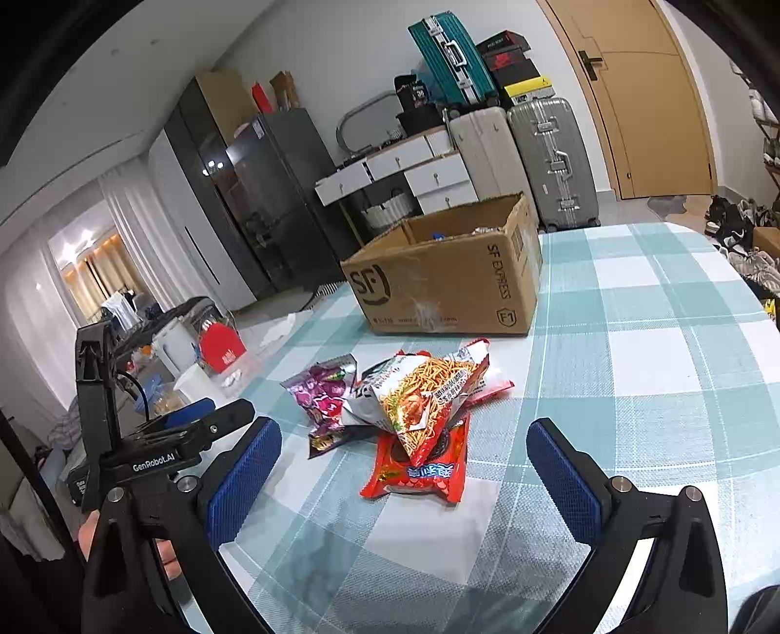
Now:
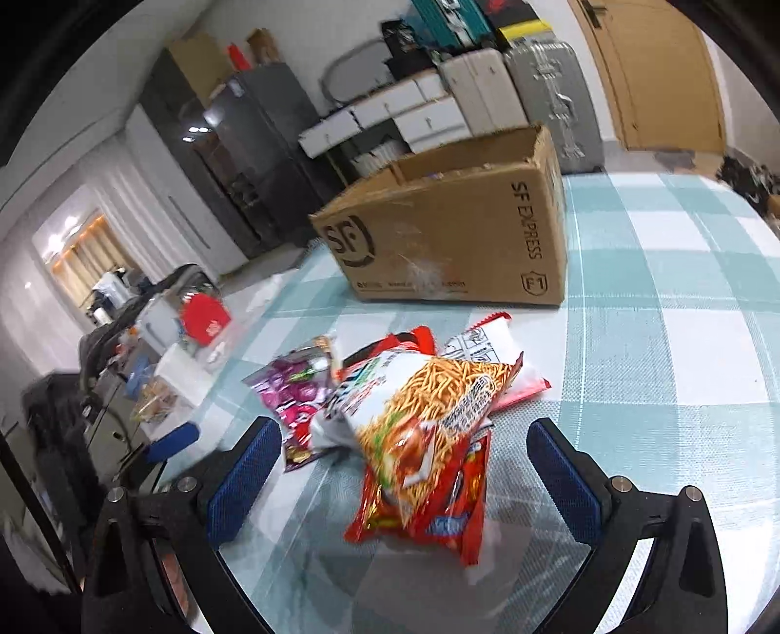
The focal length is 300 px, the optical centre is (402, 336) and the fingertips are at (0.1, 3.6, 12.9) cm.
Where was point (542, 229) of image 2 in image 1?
[509, 277]
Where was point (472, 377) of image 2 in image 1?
[455, 369]
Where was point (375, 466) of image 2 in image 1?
[392, 417]
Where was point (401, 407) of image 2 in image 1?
[409, 383]
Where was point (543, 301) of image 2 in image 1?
[513, 331]
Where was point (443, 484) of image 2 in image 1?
[436, 432]
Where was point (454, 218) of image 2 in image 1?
[448, 270]
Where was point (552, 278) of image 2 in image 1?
[519, 313]
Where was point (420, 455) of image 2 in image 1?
[421, 411]
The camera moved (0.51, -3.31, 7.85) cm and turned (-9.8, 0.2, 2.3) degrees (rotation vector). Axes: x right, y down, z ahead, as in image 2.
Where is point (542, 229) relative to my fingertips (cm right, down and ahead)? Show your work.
Match in image 1: (509, 277)
Lens distortion: too large to triangulate
Depth by eye ≈ 16.8 cm
Right of the camera ≈ 9.0 cm
Down from the camera ≈ -6.8 cm
From the fingertips = (right, down, depth) − fingertips = (9.0, -6.8, 16.8) − (0.1, 3.6, 12.9) = (8.9, -10.4, 3.9) cm
Between the fingers? no
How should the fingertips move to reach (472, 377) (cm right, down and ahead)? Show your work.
Match in image 1: (455, 369)
Lens distortion: small
With the camera's turn undone = (455, 369) rotated by (9.8, -0.2, -2.3) degrees = (454, 315)
Shift in y = 315 − 377 = -62 px
Pixels from centre = 315 − 336 = -21 px
Depth = (focal length × move down − pixels from centre × move ahead) / shift = (300 × (-3.31) − (-21) × 7.85) / (-62) = (-993 − (-164.85)) / (-62) = -828.15 / (-62) = 13.4 cm
Right of the camera = (x − centre x) × depth / focal length = (472 − 402) × 13.4 / 300 = 3.1 cm
Down from the camera = (y − centre y) × depth / focal length = (377 − 336) × 13.4 / 300 = 1.8 cm
From the fingertips = (right, down, depth) − fingertips = (3.1, 1.8, 13.4) − (0.1, 3.6, 12.9) = (3.0, -1.8, 0.5) cm
Between the fingers? maybe
